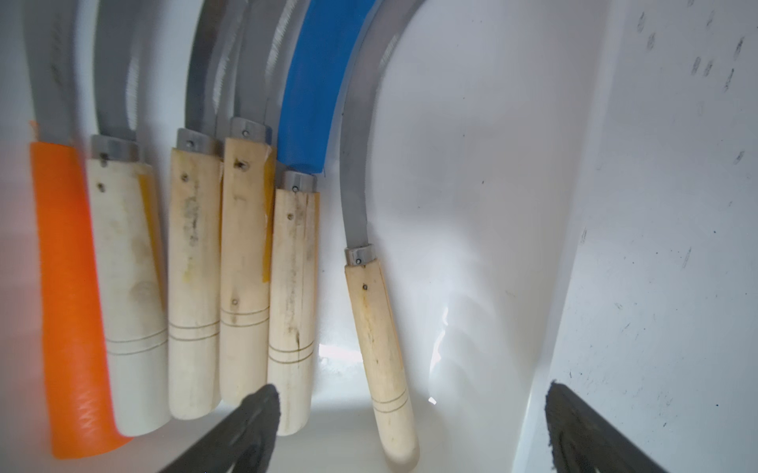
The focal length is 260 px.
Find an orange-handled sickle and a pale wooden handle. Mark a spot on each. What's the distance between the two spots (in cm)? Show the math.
Orange-handled sickle: pixel (85, 434), depth ≈ 13.4 cm
Pale wooden handle: pixel (296, 207), depth ≈ 13.6 cm
Gap across the image ≈ 15.2 cm
Depth gap = 13.6 - 13.4 = 0.2 cm
Distance = sqrt(gap across the image^2 + depth gap^2) = sqrt(15.2^2 + 0.2^2) = 15.2 cm
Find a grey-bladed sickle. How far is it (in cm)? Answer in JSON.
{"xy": [359, 105], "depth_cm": 14.5}
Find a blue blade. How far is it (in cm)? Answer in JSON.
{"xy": [333, 23], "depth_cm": 12.7}
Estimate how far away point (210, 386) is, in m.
0.15
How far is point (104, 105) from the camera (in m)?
0.12
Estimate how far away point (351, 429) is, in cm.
17.9
